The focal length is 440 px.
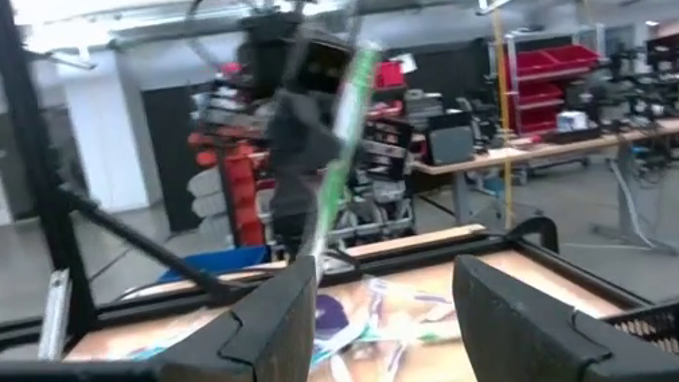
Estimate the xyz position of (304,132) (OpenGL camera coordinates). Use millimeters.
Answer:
(-26, 43, -328)

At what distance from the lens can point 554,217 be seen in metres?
3.695

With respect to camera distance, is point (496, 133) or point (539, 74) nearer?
point (496, 133)

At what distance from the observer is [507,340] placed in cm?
7.8

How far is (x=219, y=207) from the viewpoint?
2.742 metres

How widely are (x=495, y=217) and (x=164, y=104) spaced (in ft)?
10.774

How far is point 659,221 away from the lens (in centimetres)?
319.0

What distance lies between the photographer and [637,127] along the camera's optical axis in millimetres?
2611

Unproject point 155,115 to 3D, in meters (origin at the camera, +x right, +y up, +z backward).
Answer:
(-1.804, 0.742, -4.289)

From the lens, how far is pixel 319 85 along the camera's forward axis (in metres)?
0.377

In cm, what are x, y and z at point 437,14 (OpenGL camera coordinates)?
(111.3, 200.3, -497.8)

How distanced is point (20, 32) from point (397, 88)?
1958mm

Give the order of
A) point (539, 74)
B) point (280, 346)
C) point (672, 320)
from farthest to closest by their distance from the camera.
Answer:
point (539, 74), point (672, 320), point (280, 346)

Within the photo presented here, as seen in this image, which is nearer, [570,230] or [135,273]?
[570,230]

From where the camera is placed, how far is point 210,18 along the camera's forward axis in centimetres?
478.5

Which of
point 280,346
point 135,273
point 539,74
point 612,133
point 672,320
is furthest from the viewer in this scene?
point 539,74

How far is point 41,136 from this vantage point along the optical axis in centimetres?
63.5

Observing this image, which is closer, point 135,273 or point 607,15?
point 135,273

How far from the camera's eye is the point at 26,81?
2.046 ft

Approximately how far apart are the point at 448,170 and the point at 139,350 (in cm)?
199.0

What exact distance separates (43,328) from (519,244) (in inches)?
29.40

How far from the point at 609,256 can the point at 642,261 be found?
0.615 feet

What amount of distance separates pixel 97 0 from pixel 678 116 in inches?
200.22
